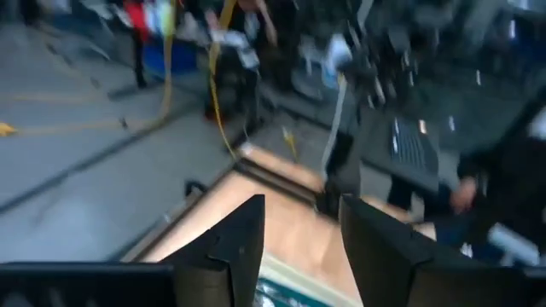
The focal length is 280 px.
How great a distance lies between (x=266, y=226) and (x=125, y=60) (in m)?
3.398

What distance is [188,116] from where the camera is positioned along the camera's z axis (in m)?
2.840

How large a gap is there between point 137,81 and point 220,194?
9.427 feet

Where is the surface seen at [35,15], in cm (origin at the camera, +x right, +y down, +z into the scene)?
(-281.2, -165.3, 320.8)

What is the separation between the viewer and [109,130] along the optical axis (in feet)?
7.958

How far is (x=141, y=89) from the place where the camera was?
3.081 m

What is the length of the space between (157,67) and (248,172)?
8.873 ft

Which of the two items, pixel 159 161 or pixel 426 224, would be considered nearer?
pixel 426 224

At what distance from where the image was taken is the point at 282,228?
785mm

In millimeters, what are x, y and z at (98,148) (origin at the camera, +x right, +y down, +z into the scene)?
(-1435, -65, 2222)

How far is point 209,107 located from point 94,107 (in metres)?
1.093

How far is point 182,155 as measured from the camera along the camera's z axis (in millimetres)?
2354

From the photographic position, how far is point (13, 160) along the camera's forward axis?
1.948 metres

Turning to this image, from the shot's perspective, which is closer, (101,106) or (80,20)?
(101,106)

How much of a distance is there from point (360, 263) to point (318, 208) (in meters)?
0.791

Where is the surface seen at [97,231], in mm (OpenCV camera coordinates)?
(-1070, 450, 1647)

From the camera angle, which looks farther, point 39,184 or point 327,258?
point 39,184

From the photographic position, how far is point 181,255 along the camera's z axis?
2.41 inches

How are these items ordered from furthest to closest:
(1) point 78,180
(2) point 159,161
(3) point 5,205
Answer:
(2) point 159,161, (1) point 78,180, (3) point 5,205

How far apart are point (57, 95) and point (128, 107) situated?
0.681 metres

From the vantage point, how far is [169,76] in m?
3.135

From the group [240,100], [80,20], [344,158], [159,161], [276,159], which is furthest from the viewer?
[80,20]

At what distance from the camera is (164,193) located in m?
1.990
